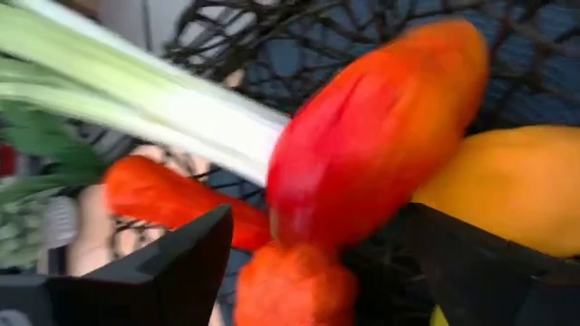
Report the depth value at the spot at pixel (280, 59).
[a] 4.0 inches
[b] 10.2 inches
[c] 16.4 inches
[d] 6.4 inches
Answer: b
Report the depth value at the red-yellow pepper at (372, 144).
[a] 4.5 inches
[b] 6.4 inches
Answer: a
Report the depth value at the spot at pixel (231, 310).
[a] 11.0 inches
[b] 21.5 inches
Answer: a
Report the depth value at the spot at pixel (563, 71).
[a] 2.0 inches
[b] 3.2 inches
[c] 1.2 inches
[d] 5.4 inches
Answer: d
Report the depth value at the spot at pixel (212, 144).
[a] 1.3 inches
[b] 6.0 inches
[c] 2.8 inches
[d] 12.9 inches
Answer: b
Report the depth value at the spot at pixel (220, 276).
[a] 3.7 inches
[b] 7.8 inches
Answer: a
